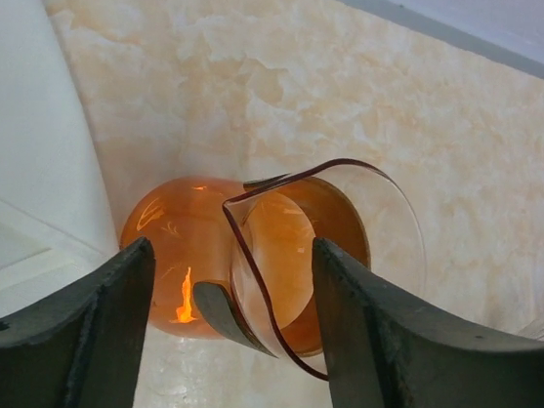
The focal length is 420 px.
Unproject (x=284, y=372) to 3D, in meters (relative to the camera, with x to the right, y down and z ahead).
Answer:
(0.007, 0.109, 0.278)

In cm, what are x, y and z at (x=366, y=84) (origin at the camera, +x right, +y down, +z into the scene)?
(7.4, -9.6, 34.2)

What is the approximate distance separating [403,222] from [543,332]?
0.235 meters

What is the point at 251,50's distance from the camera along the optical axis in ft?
0.924

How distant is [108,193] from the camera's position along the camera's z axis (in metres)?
0.222

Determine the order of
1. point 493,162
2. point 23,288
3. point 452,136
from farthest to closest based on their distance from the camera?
point 493,162, point 452,136, point 23,288

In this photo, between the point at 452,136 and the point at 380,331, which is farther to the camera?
the point at 452,136

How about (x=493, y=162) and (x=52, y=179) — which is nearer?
(x=52, y=179)

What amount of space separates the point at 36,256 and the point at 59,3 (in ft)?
0.442

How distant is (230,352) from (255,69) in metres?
0.183

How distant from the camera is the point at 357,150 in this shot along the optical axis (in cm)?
33.1

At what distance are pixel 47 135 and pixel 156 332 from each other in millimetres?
120

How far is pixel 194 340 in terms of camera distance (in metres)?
0.244

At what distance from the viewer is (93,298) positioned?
3.46 inches

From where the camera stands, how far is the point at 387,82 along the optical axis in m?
0.356

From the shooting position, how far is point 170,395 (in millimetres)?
233

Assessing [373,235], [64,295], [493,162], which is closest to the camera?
[64,295]

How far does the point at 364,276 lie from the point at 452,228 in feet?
1.020

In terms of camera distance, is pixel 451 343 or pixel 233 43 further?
pixel 233 43

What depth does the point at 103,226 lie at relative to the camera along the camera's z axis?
0.204 meters

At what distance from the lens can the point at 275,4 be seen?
29.6 centimetres

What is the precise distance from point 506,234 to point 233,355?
31.8 centimetres

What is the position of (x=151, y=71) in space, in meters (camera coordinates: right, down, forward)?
(-0.071, -0.078, 0.240)
